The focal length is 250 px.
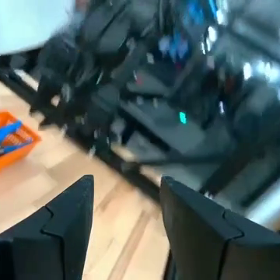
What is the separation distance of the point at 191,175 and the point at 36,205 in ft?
1.37

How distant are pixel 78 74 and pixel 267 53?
2.50 m

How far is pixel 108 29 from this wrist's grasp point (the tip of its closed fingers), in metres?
0.33

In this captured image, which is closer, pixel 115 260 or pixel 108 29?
pixel 108 29

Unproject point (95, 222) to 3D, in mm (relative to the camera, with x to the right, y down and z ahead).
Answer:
(-95, 173, 521)

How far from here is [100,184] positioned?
644mm

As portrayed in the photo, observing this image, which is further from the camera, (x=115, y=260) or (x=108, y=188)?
(x=108, y=188)

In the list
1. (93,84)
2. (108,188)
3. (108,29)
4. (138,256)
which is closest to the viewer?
(108,29)

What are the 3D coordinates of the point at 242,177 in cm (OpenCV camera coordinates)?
(26.1, 9.8, 69.1)

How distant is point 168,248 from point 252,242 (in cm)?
59.7

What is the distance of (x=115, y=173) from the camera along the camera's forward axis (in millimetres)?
737

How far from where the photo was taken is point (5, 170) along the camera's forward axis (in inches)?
18.67

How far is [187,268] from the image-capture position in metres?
0.08

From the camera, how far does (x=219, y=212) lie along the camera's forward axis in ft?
0.25

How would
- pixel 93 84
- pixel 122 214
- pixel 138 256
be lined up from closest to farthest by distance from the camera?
1. pixel 93 84
2. pixel 138 256
3. pixel 122 214

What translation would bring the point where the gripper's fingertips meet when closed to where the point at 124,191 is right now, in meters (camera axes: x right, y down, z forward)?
(-0.038, 0.120, 0.582)

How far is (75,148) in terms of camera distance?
713 mm

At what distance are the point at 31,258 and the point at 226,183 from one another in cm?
66.2

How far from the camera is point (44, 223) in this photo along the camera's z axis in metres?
0.06

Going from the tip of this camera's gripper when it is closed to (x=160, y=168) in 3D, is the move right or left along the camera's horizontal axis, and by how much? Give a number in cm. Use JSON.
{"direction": "right", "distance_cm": 6.1}

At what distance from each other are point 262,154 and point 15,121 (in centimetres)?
57.9

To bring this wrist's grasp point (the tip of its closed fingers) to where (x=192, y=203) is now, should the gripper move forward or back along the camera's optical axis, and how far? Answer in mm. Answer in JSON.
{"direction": "back", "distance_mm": 29}

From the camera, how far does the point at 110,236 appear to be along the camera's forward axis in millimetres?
515

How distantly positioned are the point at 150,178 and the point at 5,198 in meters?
0.46

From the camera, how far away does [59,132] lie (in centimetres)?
73.7

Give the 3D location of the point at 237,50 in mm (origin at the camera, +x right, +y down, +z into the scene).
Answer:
(872, -810, 2443)

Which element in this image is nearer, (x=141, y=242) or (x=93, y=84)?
(x=93, y=84)
